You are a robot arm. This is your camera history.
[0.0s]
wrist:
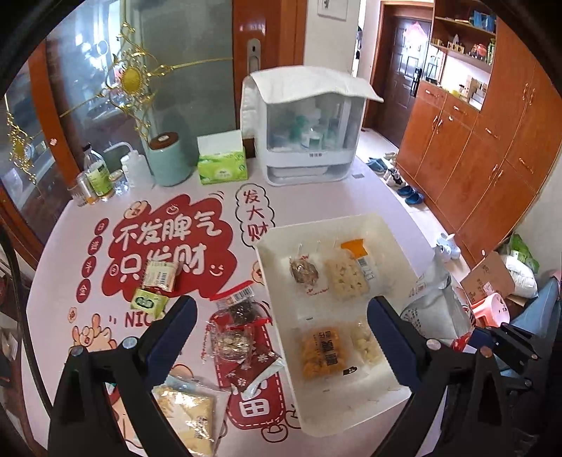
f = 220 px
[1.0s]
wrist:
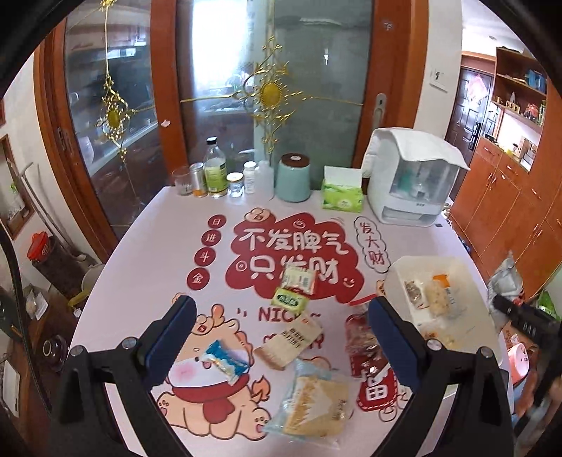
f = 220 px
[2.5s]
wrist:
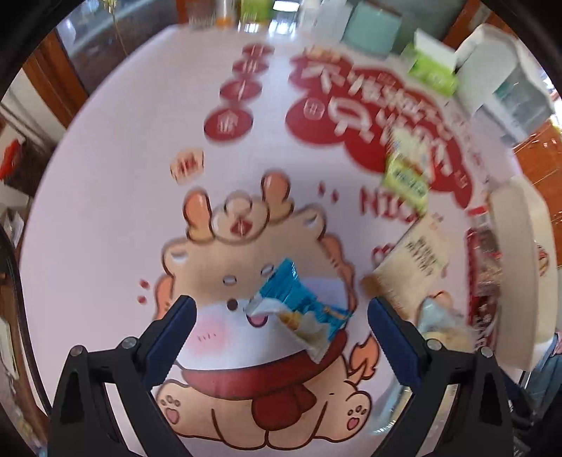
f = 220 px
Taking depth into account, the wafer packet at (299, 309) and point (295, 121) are eight inches apart.
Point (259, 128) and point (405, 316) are ten inches apart.
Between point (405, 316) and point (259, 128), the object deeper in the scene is point (259, 128).
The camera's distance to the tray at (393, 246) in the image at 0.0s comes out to fourteen inches.
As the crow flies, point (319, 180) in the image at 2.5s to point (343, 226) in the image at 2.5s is two inches.
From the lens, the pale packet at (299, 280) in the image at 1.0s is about eighteen inches away.
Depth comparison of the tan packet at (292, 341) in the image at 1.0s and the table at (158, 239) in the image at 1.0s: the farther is the table.
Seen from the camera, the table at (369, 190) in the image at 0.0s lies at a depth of twenty-three inches.
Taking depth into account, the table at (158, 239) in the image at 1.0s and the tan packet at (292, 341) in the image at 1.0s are eighteen inches apart.
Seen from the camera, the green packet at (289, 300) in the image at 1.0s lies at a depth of seventeen inches.
